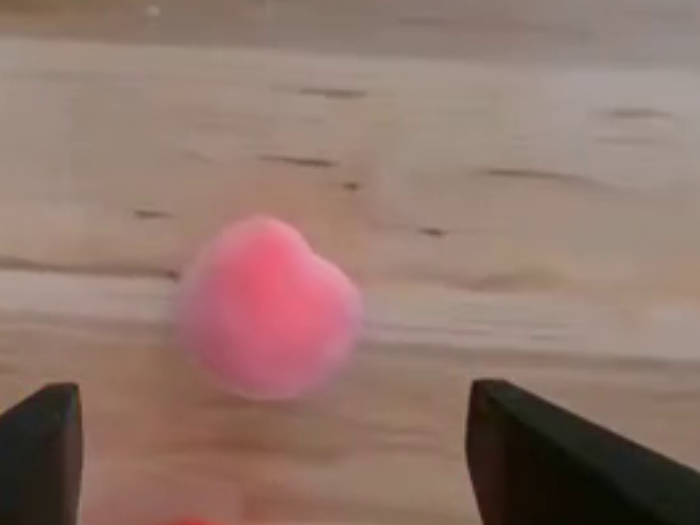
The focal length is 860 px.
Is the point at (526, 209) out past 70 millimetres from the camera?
Yes.
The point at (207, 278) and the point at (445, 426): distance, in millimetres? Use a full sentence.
As the crow flies, the point at (207, 278) to the point at (445, 426) is 66 millimetres.
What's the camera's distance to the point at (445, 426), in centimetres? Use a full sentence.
The estimated depth of the point at (445, 426) from the camera is 19.4 centimetres.
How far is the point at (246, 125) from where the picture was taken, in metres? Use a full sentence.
The point at (246, 125) sits 0.163 metres from the camera.
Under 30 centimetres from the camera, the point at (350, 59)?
Yes.
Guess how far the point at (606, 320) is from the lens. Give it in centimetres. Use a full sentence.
Relative to the camera, the point at (606, 320) sits at a depth of 18.9 centimetres.
